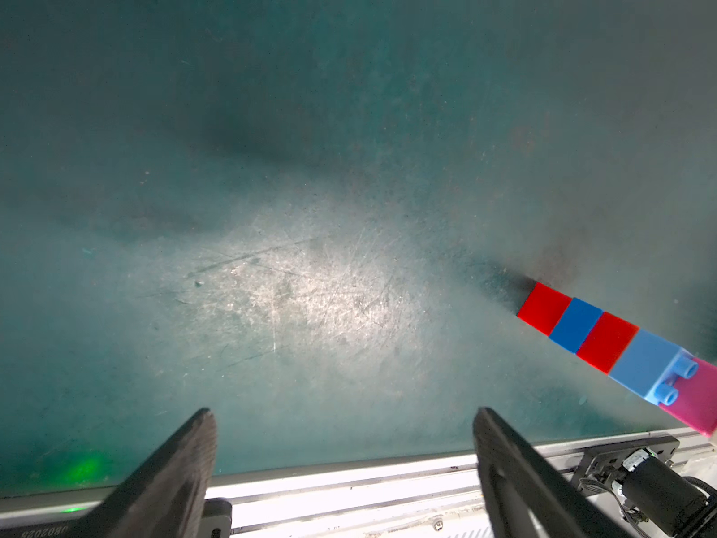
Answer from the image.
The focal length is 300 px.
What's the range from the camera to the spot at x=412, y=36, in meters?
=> 0.154 meters
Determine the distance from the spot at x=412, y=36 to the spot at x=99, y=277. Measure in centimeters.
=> 19.1 centimeters
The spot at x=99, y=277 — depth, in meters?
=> 0.138 meters
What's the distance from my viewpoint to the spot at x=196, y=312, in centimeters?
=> 16.0 centimeters
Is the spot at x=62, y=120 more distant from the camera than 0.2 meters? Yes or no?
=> no
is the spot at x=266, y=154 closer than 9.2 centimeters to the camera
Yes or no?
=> no
